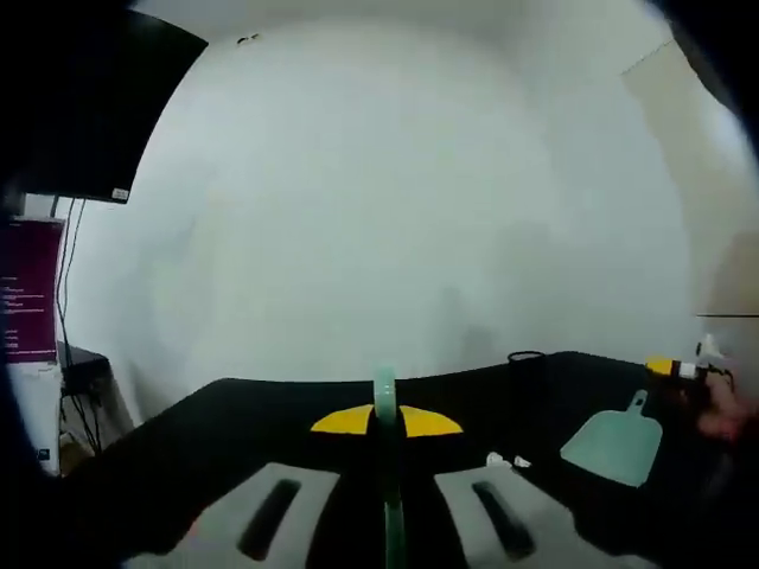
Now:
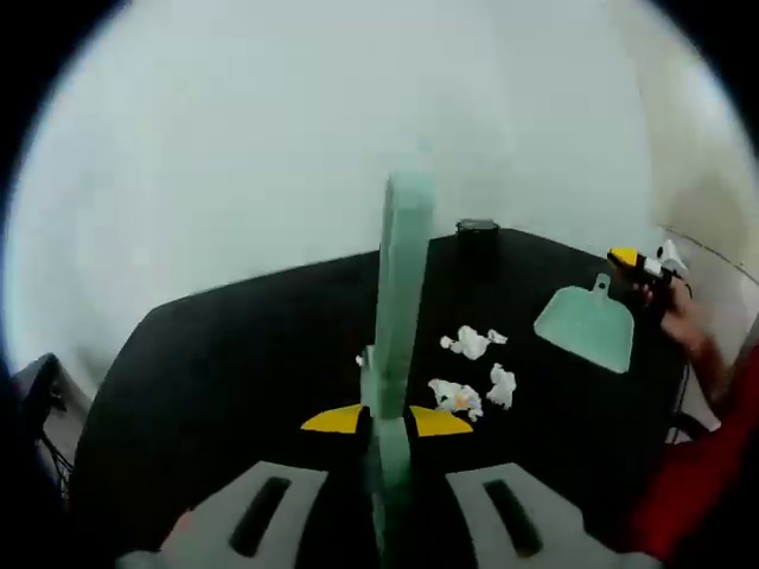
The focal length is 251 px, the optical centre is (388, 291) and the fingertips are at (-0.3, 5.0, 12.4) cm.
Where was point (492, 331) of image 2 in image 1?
[518, 457]
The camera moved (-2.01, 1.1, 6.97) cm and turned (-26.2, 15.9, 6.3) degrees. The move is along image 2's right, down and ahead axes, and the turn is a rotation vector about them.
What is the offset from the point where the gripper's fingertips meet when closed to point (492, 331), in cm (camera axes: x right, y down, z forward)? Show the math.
Match in image 1: (518, 457)
Lens distortion: too large to triangulate
Estimated depth ≈ 28.2 cm
Right of the camera ≈ 12.5 cm
Down from the camera ≈ 4.8 cm
From the fingertips = (right, down, depth) - fingertips = (12.5, 4.8, 28.2) - (-0.3, 5.0, 12.4) = (12.8, -0.2, 15.8) cm
Between the fingers? no
